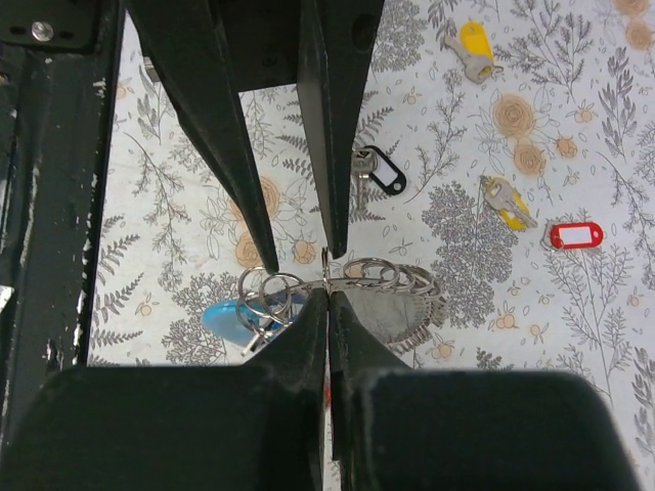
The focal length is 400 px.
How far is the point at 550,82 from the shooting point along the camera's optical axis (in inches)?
14.15

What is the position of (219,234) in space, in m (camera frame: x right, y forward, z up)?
(-0.086, 0.309, 0.012)

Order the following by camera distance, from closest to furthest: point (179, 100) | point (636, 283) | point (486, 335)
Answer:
1. point (179, 100)
2. point (486, 335)
3. point (636, 283)

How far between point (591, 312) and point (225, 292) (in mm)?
302

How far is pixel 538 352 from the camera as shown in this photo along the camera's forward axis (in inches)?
12.81

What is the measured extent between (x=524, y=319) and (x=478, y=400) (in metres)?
0.333

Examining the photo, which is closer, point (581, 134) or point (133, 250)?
point (133, 250)

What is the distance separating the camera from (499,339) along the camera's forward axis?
12.72 inches

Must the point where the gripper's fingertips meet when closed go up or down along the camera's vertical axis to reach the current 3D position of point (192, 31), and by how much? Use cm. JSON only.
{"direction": "up", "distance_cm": 7.3}

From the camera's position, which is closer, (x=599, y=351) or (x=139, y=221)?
(x=139, y=221)

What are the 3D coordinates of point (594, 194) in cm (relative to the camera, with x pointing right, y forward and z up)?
(23.2, 35.0, 4.9)

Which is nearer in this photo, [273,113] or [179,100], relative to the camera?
[179,100]

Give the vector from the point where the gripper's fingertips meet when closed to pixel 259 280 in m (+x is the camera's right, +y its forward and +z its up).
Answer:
(-0.054, 0.159, -0.005)

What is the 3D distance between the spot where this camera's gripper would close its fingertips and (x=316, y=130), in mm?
61

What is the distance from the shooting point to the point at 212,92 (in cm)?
11.1

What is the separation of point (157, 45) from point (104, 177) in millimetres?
245

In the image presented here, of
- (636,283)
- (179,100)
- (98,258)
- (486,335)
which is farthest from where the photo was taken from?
(636,283)

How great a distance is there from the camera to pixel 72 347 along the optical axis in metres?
0.287

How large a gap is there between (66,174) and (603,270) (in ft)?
1.458

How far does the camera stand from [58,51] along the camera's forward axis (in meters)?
0.311

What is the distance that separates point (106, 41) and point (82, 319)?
221 millimetres

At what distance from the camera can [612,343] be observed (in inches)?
13.13

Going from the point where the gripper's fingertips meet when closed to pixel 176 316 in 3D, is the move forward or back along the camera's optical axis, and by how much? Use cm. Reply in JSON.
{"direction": "forward", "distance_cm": 14.9}

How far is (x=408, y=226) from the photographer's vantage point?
12.87 inches

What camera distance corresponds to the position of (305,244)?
0.316 metres

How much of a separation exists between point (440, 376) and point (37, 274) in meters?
0.341

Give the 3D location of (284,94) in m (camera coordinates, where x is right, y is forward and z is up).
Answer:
(-0.039, 0.330, 0.128)
